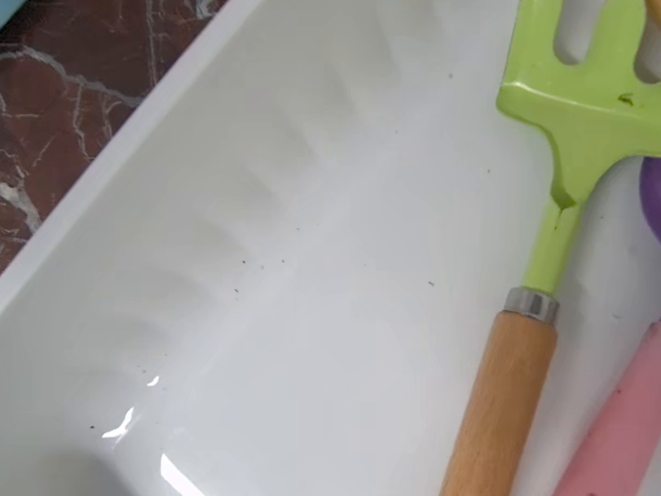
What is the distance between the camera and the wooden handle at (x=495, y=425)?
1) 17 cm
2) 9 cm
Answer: 1
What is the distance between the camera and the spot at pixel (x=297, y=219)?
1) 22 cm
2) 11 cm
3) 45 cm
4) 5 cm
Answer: 1
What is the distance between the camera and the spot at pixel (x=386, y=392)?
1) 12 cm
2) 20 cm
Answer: 2
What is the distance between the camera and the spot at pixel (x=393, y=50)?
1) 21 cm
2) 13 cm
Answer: 1
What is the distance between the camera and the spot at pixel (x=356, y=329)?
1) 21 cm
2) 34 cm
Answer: 1
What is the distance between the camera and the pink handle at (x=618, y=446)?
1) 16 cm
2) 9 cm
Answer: 1
